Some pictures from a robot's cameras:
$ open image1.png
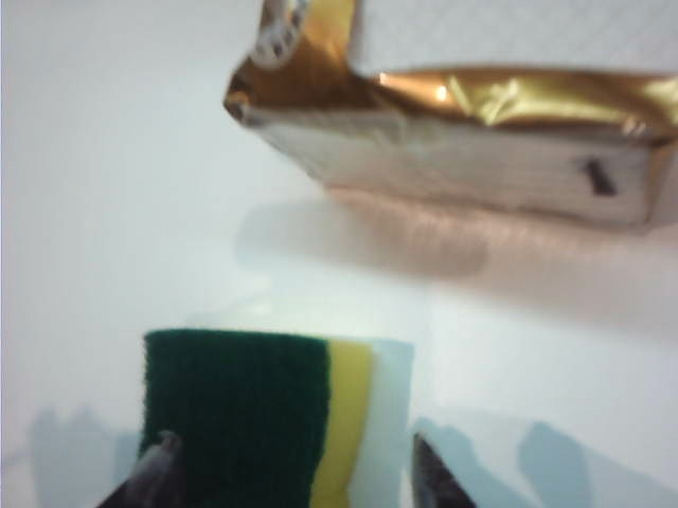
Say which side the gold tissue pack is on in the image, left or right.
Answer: right
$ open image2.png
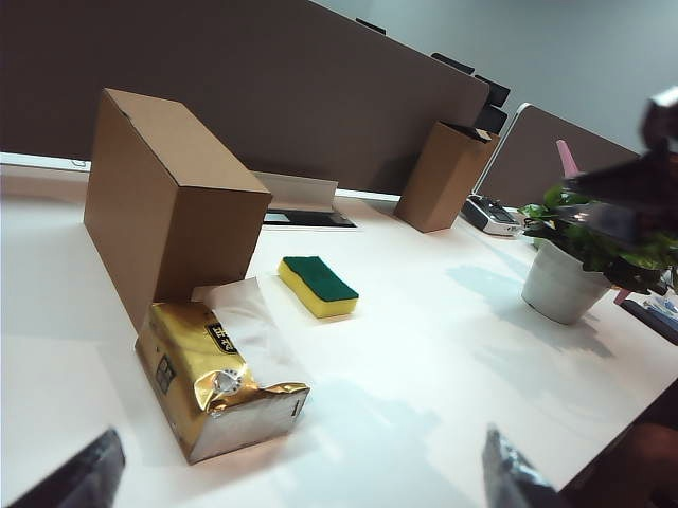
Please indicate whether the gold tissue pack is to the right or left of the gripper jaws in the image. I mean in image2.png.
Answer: left
